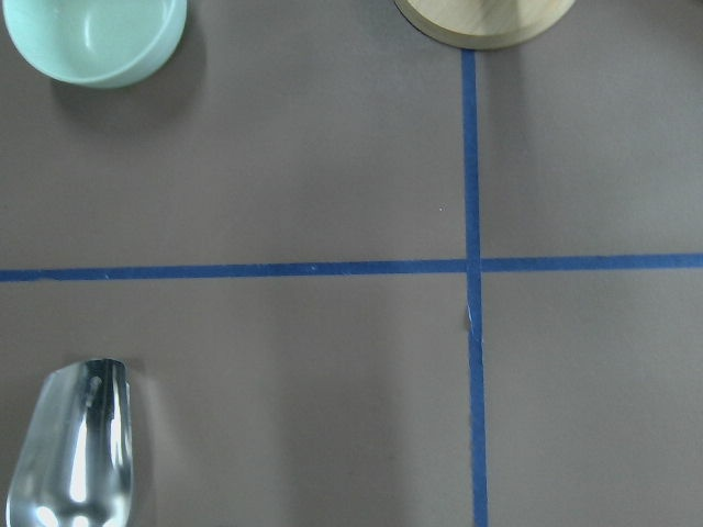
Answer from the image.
### distance from camera to point x=687, y=421 in millimeters? A rough figure will do.
347 millimeters.

### Let me know the depth of point x=635, y=146. (in millimeters) A rough figure will do.
358 millimeters.

### How far away from the viewer does point x=118, y=186 sit in millimeters? A rough figure will do.
410 millimeters.

### depth from camera for point x=198, y=158
(in millimeters) A rough figure will do.
402 millimeters.

### How far off is point x=219, y=316 from whoever took this picture in millimeters? A rough figure will do.
395 millimeters.

### What's the z-distance of point x=296, y=473 from the camera in millimeters? A rough figure will do.
383 millimeters.

